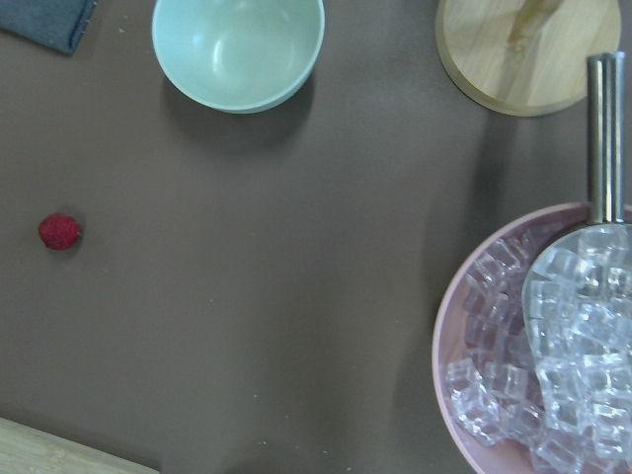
the surface at (106, 415) depth value (cm) ... 39.6
distance from camera to the surface at (280, 264) (cm) ... 39.3
measured depth of the surface at (513, 209) (cm) ... 38.0
depth of the strawberry at (59, 231) (cm) ... 38.3
sensor-to-surface at (489, 372) distance (cm) ... 32.6
more distant: the surface at (580, 291) or the surface at (167, 234) ... surface at (167, 234)
the surface at (589, 452) distance to camera (cm) ... 28.8
